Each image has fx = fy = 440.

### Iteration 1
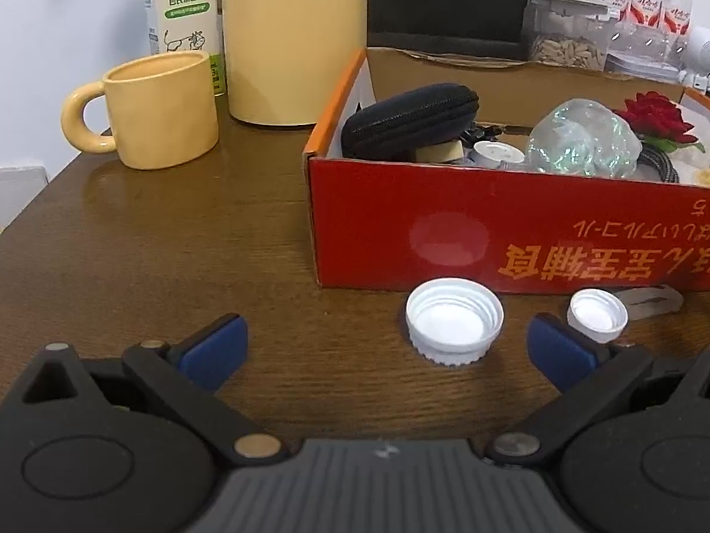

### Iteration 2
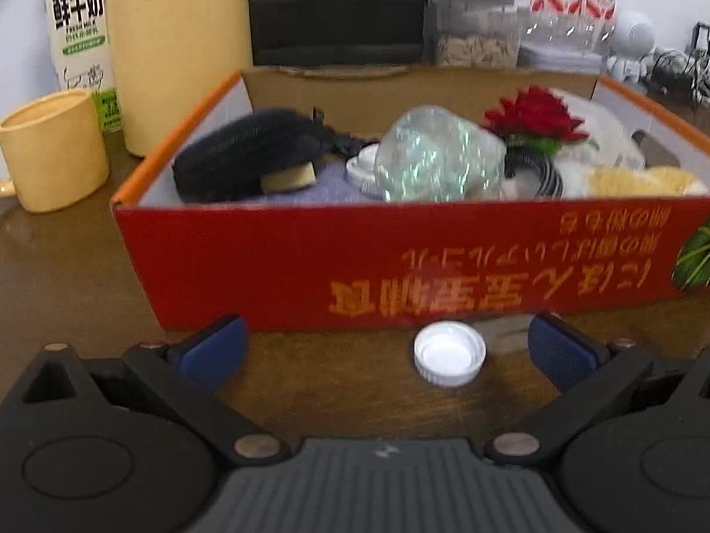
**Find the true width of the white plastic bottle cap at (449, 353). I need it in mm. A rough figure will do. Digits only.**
31

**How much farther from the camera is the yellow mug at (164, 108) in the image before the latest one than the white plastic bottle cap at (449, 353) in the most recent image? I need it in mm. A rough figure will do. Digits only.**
124

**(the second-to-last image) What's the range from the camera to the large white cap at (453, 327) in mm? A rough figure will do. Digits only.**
174

